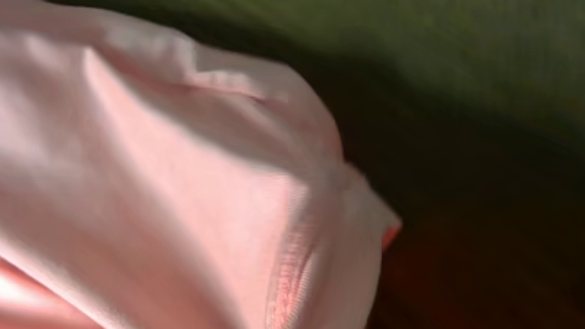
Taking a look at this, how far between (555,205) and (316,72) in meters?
0.090

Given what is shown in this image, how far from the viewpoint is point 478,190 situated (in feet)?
0.491

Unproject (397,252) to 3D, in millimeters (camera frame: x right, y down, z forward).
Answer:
(35, 30, 159)

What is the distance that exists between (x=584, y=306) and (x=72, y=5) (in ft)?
0.809

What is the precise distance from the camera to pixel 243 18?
7.52 inches

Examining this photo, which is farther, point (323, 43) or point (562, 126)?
point (323, 43)

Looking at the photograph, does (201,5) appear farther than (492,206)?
Yes

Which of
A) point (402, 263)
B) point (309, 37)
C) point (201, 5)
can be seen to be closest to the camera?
point (402, 263)

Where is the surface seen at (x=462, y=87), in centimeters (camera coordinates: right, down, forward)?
(5.4, -2.5, 15.4)

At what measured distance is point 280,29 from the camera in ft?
0.603

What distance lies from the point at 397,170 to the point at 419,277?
36 millimetres

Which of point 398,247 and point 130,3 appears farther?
point 130,3

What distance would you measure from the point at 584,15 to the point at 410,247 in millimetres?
86

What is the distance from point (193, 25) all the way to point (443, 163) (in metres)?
0.117

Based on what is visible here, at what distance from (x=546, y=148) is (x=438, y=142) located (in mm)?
31

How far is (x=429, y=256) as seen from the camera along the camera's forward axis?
0.508ft

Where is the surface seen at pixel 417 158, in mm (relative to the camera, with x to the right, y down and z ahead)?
(41, -2, 159)

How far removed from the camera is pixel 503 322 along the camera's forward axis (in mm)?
144

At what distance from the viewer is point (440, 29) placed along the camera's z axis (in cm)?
15.8

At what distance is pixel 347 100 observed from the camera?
0.170 m

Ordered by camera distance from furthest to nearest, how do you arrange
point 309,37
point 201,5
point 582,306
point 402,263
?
point 201,5 → point 309,37 → point 402,263 → point 582,306

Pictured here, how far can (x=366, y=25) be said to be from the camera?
169mm

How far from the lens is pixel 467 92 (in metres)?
0.153
